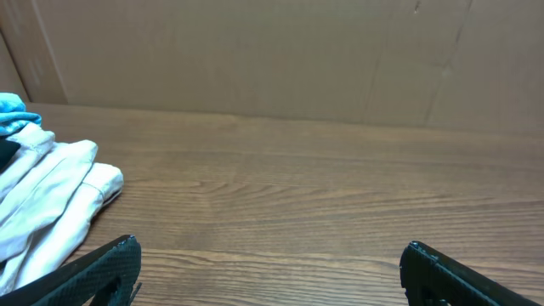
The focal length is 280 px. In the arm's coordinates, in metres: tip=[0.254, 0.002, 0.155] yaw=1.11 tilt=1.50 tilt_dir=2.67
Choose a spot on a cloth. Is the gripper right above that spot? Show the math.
Cloth: pixel (15, 118)
Spot straight below the gripper: below the picture
Error right in the picture ≈ -0.277 m
Error up in the picture ≈ 0.214 m
Picture right, in the arm's axes = (cos(yaw), sin(yaw)) = (cos(1.11), sin(1.11)) = (0.445, 0.896)
Picture up, in the arm's axes = (-sin(yaw), cos(yaw)) = (-0.896, 0.445)
Move = error right · picture right + error up · picture up = -0.277 · (0.445, 0.896) + 0.214 · (-0.896, 0.445) = (-0.315, -0.153) m
Target = tip + move = (0.254, 0.002) + (-0.315, -0.153) = (-0.061, -0.151) m
Length of the move = √((-0.315)² + (-0.153)²) = 0.350 m
Lined up (within 0.02 m)? 0.350 ≥ 0.02, so no
